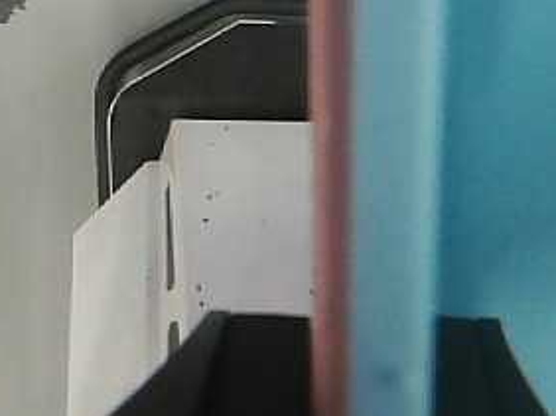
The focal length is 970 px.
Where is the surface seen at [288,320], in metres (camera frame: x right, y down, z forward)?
(0.001, 0.014, 0.118)

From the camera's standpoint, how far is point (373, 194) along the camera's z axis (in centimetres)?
8.0

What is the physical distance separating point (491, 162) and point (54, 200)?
94.7 cm

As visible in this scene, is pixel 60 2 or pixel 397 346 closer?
pixel 397 346

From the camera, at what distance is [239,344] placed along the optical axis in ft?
0.373

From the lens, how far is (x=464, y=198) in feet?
0.520

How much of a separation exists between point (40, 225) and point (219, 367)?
39.54 inches

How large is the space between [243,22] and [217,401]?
0.884m

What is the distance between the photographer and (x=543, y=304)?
0.164 meters

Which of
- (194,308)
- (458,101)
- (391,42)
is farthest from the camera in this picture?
(194,308)

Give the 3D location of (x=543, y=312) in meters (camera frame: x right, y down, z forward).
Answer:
(0.045, 0.018, 0.165)

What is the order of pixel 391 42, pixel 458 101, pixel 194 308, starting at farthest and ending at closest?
pixel 194 308 → pixel 458 101 → pixel 391 42

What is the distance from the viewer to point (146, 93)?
878 millimetres

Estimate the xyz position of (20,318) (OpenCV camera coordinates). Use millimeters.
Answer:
(-292, 125, 1133)

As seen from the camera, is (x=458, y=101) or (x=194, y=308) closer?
(x=458, y=101)

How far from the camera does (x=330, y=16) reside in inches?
3.06

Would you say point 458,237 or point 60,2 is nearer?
point 458,237

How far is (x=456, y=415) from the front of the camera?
0.320ft

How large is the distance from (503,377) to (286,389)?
0.92 inches

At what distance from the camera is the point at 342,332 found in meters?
0.083

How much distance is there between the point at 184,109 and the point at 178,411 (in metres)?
0.836

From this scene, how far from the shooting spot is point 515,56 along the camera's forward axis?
0.504ft

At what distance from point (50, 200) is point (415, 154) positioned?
101.8cm
